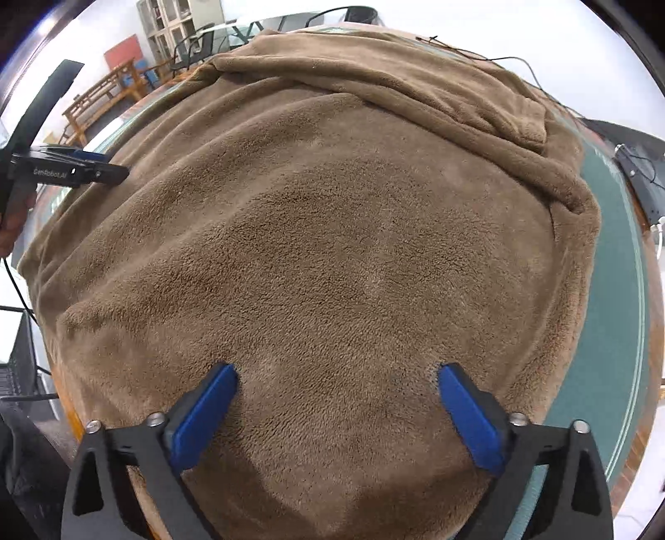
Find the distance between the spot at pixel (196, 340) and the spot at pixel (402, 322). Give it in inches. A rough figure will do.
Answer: ~4 in
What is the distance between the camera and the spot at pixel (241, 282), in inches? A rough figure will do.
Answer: ~4 in
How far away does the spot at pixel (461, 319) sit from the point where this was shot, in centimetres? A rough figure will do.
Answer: ~11 cm
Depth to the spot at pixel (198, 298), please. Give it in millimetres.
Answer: ~111 mm
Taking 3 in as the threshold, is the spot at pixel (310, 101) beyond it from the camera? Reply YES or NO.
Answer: YES
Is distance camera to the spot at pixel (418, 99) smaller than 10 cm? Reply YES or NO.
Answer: NO
